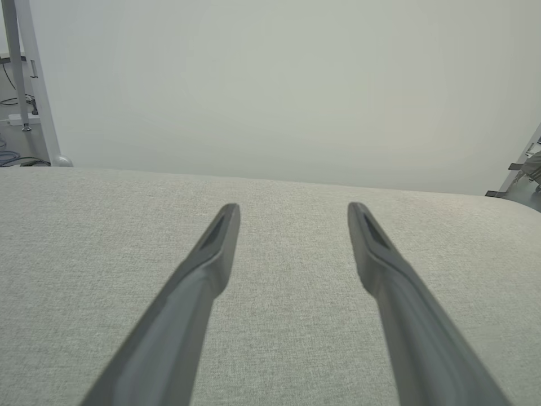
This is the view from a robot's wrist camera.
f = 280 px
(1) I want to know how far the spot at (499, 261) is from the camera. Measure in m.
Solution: 0.347m
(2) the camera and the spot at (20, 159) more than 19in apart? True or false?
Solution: True
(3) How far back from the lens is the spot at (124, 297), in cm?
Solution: 23.5cm
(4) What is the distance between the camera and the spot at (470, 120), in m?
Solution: 0.644m
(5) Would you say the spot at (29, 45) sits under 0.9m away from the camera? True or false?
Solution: True
